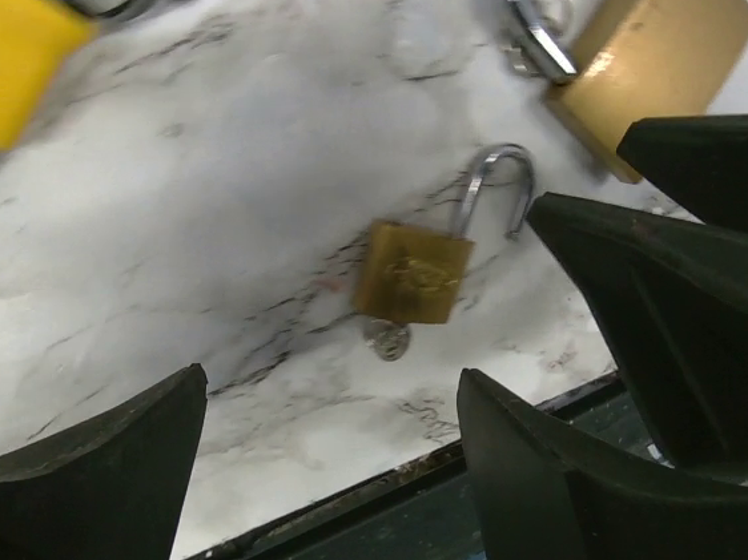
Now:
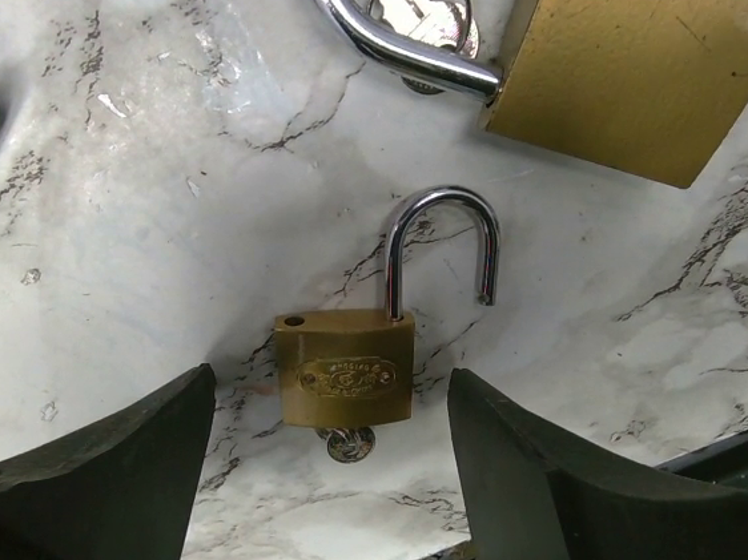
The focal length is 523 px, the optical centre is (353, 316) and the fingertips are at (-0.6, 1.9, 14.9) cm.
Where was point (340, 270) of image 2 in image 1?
[425, 193]
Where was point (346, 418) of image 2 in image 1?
[410, 313]
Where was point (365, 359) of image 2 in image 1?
[439, 265]
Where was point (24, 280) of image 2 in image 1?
[164, 132]
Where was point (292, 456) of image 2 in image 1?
[334, 355]
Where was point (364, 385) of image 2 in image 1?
[433, 285]
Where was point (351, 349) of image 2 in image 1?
[432, 254]
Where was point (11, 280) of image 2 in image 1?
[150, 128]
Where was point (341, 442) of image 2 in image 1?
[388, 340]
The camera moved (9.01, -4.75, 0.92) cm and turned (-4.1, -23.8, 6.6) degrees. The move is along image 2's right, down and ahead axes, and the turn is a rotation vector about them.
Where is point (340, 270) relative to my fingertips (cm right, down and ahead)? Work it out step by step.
In image 1: (425, 193)
Lens distortion: small
With the camera's turn undone = (425, 193) rotated by (4.1, 23.8, -6.6) degrees = (658, 106)
Parallax in x = 658 - 340 = 318 px
Pixels from centre = 658 - 353 = 305 px
Depth = (focal length * move right - pixels from centre * move ahead) / parallax = (523 * 9.01 - 305 * 0.92) / 318 = (4712.23 - 280.6) / 318 = 4431.63 / 318 = 13.9 cm
Right of the camera = (x - centre x) * depth / focal length = (340 - 353) * 13.9 / 523 = -0.3 cm
Down from the camera = (y - centre y) * depth / focal length = (270 - 316) * 13.9 / 523 = -1.2 cm
Offset = (right, down, depth) - fingertips = (-0.3, -1.2, 13.9) - (-0.6, 1.9, 14.9) = (0.3, -3.1, -1.0) cm
Between the fingers? no
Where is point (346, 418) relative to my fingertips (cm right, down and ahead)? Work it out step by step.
In image 1: (410, 313)
Lens distortion: small
With the camera's turn undone = (410, 313) rotated by (4.1, 23.8, -6.6) degrees = (652, 250)
Parallax in x = 652 - 346 = 306 px
Pixels from centre = 652 - 353 = 299 px
Depth = (focal length * move right - pixels from centre * move ahead) / parallax = (523 * 9.01 - 299 * 0.92) / 306 = (4712.23 - 275.08) / 306 = 4437.15 / 306 = 14.5 cm
Right of the camera = (x - centre x) * depth / focal length = (346 - 353) * 14.5 / 523 = -0.2 cm
Down from the camera = (y - centre y) * depth / focal length = (418 - 316) * 14.5 / 523 = 2.8 cm
Offset = (right, down, depth) - fingertips = (-0.2, 2.8, 14.5) - (-0.6, 1.9, 14.9) = (0.4, 0.9, -0.4) cm
Between the fingers? yes
